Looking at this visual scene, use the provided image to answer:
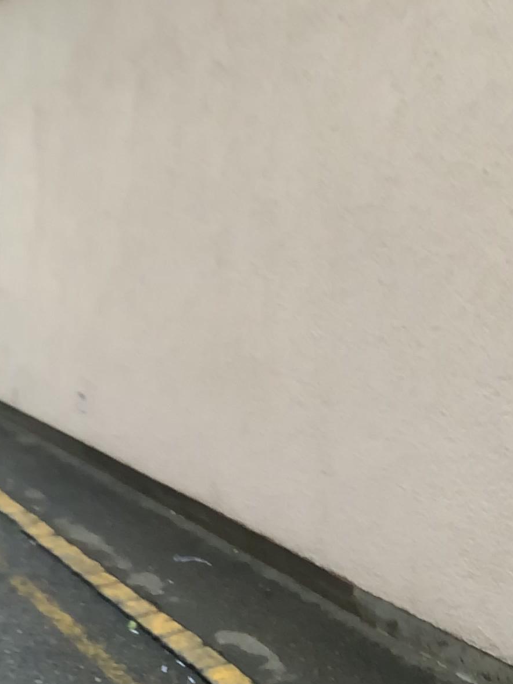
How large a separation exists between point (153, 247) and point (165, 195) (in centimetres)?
30

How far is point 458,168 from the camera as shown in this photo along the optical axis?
10.6ft

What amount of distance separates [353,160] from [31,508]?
2.60 meters

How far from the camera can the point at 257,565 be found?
14.0ft

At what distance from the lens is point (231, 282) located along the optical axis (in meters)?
4.43

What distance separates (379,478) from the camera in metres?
3.60

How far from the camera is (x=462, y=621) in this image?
3250 millimetres

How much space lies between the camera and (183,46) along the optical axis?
188 inches

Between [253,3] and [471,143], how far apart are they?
1592 millimetres

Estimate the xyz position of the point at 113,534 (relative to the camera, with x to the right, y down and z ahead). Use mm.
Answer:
(-700, 948, 4653)

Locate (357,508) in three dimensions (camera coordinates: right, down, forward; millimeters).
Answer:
(404, 663, 3727)

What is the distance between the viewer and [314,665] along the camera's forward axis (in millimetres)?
3285

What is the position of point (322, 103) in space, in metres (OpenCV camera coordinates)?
(0.28, -1.00, 3.88)

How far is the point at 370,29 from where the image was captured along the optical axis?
3623 mm

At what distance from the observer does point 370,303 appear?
3.64m

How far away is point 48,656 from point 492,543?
159cm
